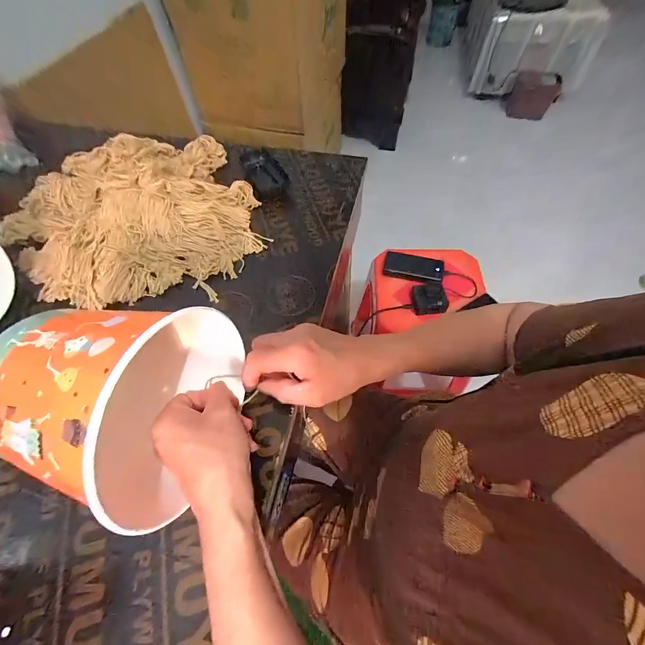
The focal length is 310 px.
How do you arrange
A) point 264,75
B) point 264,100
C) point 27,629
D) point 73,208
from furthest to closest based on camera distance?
point 264,100, point 264,75, point 73,208, point 27,629

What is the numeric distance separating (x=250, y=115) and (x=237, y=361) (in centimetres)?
119.4

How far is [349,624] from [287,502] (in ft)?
0.564

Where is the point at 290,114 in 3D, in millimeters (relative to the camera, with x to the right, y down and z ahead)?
(-117, -765, 1137)

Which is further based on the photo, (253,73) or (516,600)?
(253,73)

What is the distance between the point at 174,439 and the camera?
0.237m

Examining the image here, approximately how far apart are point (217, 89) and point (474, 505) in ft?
4.497

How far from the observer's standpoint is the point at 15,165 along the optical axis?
0.535 meters

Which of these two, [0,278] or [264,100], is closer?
[0,278]

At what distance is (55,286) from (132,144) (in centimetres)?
24.9

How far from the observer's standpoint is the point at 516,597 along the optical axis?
0.503 feet

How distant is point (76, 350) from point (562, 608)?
0.294 m

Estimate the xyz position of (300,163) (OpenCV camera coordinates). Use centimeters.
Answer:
(-3.7, -27.3, 53.1)

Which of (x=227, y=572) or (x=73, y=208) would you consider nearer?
(x=227, y=572)

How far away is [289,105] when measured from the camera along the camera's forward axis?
1094 mm

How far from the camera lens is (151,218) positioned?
1.385 ft

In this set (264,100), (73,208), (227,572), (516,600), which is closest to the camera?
(516,600)

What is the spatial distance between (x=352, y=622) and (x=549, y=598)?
0.384m

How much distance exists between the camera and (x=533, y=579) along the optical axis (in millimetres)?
154

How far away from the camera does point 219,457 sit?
0.232 meters

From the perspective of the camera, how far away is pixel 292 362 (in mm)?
273

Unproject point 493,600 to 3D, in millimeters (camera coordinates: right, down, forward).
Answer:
(89, 145, 160)

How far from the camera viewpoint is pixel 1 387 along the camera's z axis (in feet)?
0.671
